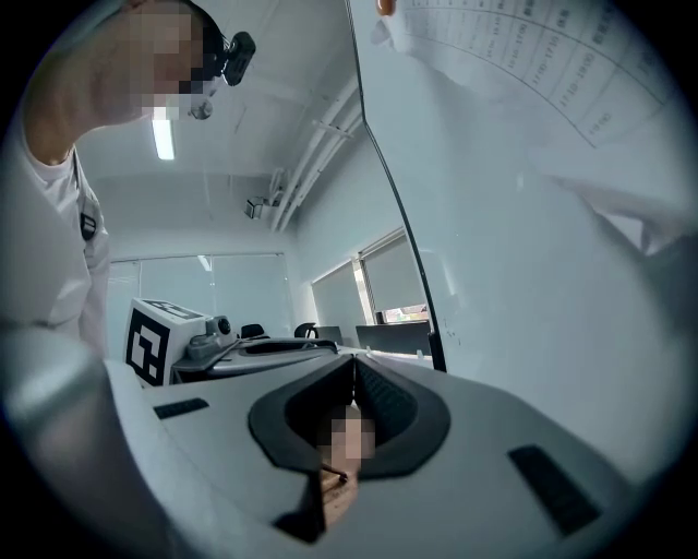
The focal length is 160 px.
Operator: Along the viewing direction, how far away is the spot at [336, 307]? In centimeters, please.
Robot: 227.8 centimeters
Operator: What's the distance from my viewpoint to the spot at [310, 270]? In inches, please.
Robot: 101.7 inches
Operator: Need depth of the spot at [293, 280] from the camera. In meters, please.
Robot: 2.746 meters
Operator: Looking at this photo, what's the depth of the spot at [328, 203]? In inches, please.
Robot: 80.2 inches
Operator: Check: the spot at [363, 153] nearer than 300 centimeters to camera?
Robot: yes
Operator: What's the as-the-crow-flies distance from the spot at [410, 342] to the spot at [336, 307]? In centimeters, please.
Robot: 133.2 centimeters
